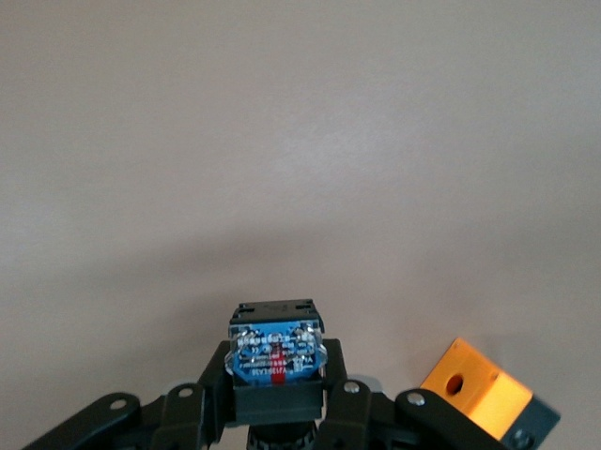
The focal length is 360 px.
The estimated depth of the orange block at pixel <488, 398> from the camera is 28.5 centimeters.
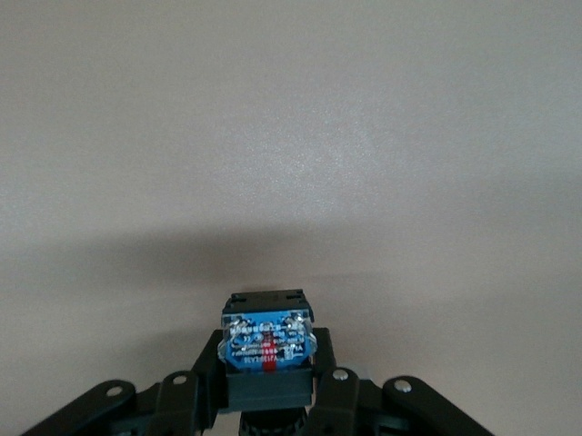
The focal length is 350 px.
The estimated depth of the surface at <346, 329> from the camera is 19.5 centimeters.
